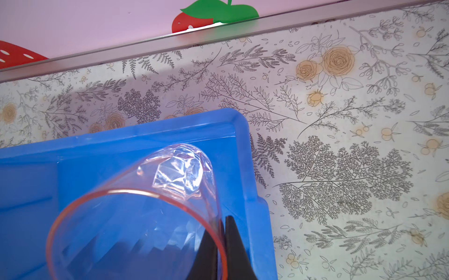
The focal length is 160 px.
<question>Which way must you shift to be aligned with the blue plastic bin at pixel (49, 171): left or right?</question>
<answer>left</answer>
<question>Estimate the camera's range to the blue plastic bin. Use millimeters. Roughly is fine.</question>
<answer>270</answer>
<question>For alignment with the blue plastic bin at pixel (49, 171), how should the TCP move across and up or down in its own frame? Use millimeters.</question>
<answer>left: 294 and down: 85</answer>
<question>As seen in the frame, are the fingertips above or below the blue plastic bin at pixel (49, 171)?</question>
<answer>below</answer>
